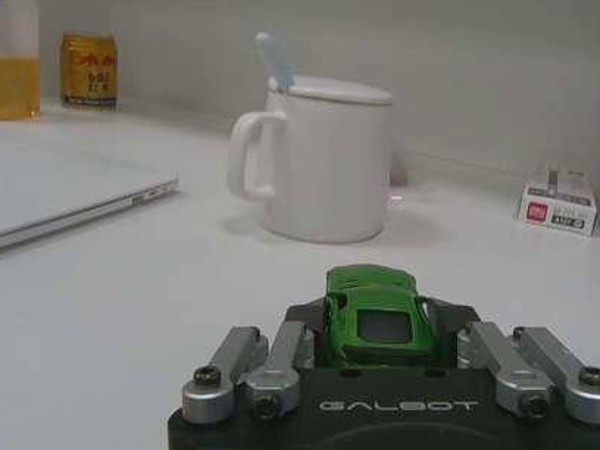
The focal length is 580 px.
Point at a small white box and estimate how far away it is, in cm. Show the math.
Pixel: (558, 200)
Opposite edges: (523, 192), (596, 206)
Apparent size = sqrt((596 - 523)^2 + (206 - 192)^2) = 74 px
Physical size: about 5.6 cm
Depth = focal length * physical size / apparent size = 580 * 5.6 / 74 = 43.9 cm
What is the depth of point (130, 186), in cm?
38.8
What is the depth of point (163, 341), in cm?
23.7
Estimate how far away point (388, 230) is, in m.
0.407
